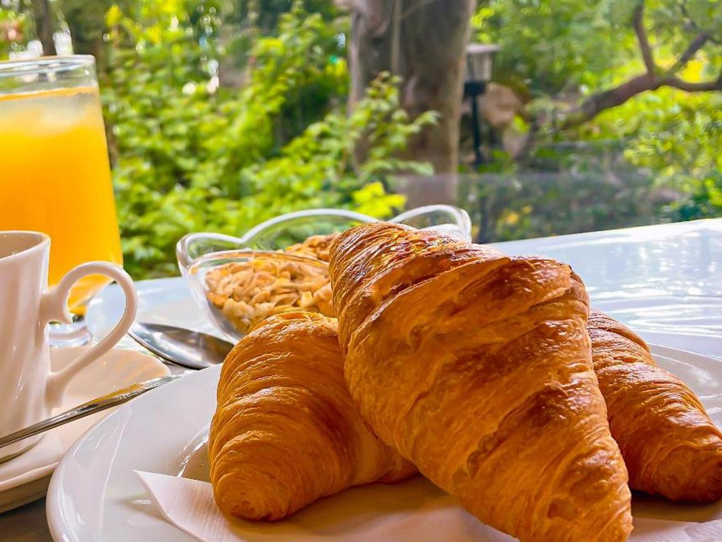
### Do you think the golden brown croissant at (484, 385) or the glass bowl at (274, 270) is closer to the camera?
golden brown croissant

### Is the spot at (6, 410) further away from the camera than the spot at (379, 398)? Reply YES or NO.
YES

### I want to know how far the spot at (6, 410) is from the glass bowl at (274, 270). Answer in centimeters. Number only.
15.9

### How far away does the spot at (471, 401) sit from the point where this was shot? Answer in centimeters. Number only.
33.0

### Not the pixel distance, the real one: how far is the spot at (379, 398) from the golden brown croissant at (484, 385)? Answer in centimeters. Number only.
3.2

